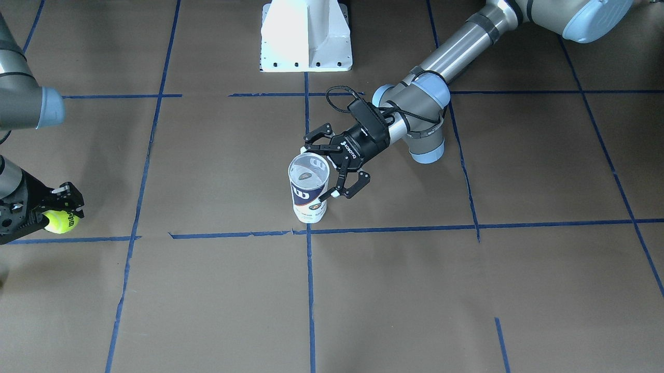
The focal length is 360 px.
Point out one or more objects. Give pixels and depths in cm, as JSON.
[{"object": "white pedestal column base", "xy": [297, 36], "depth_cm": 99.8}]
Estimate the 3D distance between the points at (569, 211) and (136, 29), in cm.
129.9
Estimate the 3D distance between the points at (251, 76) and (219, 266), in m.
0.54
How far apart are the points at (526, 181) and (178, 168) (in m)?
0.88
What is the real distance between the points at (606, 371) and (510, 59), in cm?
84.2
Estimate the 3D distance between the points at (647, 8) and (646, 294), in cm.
98.5
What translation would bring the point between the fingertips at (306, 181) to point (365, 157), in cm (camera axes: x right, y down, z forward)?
11.1, -4.5, -1.6
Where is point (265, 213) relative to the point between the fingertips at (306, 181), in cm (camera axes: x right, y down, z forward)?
-10.9, 7.3, 16.0
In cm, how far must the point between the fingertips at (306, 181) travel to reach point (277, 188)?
20.8
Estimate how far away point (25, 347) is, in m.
0.71
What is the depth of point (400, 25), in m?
1.12
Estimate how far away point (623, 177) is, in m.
0.94
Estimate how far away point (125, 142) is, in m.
0.92
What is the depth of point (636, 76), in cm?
108.3
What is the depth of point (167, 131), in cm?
92.5
